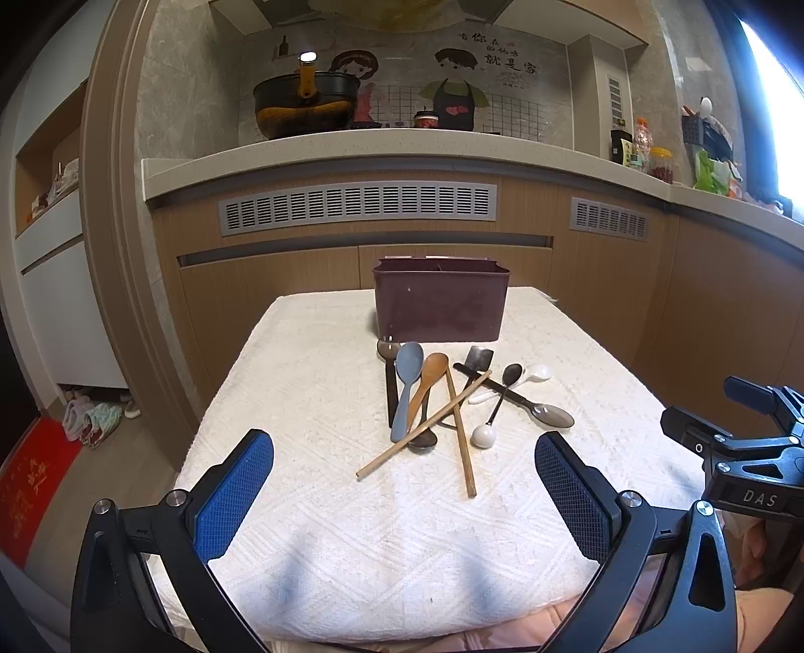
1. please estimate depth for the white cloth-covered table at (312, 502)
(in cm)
The range from the camera to the white cloth-covered table at (312, 502) is 21.4 cm.
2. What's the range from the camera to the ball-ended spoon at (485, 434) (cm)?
The estimated depth of the ball-ended spoon at (485, 434) from the camera is 26.3 cm.
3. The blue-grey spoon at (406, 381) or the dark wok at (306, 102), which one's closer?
In this photo, of the dark wok at (306, 102) and the blue-grey spoon at (406, 381), the one closer to the camera is the blue-grey spoon.
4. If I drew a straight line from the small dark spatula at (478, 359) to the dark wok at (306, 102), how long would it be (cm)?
The vector from the small dark spatula at (478, 359) to the dark wok at (306, 102) has a length of 72.0 cm.
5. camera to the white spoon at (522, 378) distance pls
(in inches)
The z-distance from the camera to the white spoon at (522, 378) is 13.9 in.
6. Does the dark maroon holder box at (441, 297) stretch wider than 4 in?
yep
